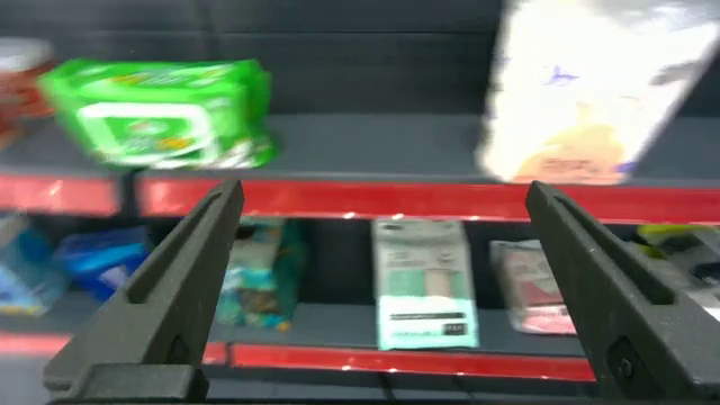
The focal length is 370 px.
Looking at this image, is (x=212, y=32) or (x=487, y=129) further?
(x=212, y=32)

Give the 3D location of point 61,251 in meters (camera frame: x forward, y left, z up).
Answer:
(0.632, 0.510, -0.077)

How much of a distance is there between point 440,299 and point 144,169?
1.671ft

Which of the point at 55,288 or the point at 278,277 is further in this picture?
the point at 55,288

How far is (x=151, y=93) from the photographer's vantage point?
0.345 meters

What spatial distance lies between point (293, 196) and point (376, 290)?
1.127ft

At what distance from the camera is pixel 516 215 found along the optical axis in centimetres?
39.7

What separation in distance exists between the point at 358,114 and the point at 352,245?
1.319 ft

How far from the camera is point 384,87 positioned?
1.812 feet

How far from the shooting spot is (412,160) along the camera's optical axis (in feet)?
1.368

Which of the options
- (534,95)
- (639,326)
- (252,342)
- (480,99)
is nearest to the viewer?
(639,326)

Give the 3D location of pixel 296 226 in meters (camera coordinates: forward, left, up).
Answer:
(0.711, 0.121, -0.038)

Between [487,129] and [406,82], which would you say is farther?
[406,82]

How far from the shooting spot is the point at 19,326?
2.244 ft

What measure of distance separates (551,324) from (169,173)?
2.194ft

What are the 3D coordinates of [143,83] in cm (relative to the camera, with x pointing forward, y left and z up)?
(35.4, 20.7, 11.7)

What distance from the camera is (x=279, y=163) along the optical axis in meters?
0.413

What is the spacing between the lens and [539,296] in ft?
2.315

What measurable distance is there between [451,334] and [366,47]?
0.504m

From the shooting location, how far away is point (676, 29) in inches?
10.65

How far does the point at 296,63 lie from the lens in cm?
60.7

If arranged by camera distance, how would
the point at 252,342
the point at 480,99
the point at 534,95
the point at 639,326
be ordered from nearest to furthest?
the point at 639,326
the point at 534,95
the point at 480,99
the point at 252,342

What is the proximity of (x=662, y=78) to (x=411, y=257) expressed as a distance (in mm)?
472
